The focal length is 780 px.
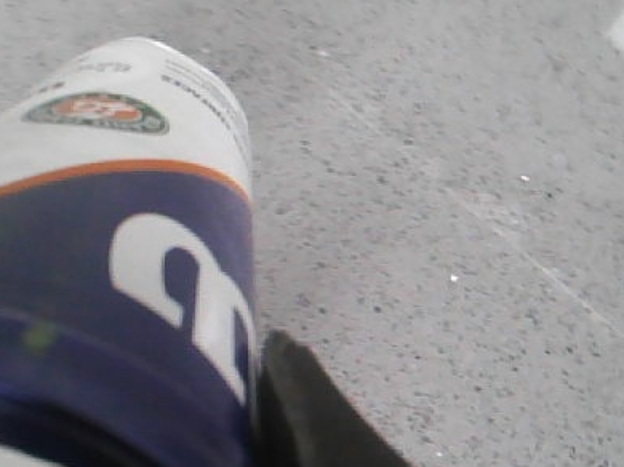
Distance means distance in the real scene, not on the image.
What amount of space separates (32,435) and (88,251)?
0.088 ft

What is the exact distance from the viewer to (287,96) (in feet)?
1.111

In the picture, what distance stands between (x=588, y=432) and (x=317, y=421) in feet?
0.904

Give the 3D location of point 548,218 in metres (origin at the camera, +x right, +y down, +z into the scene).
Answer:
(0.102, -0.007, 0.353)

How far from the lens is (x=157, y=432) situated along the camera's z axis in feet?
0.263

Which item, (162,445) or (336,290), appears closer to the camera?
(162,445)

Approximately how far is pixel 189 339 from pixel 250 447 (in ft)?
0.048

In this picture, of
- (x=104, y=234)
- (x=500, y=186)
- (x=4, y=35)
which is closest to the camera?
(x=104, y=234)

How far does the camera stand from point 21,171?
11.0 cm

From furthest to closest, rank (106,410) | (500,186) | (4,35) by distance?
1. (500,186)
2. (4,35)
3. (106,410)

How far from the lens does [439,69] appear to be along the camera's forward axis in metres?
0.358

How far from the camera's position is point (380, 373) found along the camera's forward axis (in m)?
0.322

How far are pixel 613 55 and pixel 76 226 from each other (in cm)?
33.6

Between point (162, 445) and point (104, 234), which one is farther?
point (104, 234)

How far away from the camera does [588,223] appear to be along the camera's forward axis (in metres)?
0.357

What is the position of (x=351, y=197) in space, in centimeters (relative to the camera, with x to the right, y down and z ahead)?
(1.6, -1.5, 33.5)

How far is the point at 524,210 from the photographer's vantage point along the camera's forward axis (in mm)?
351

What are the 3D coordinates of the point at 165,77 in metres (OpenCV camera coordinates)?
(-0.034, -0.037, 0.182)

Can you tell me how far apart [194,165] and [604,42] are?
0.978ft

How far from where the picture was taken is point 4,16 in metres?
0.319

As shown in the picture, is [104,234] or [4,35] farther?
[4,35]

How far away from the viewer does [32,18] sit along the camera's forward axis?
32.2 cm

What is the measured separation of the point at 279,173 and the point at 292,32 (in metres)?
0.065
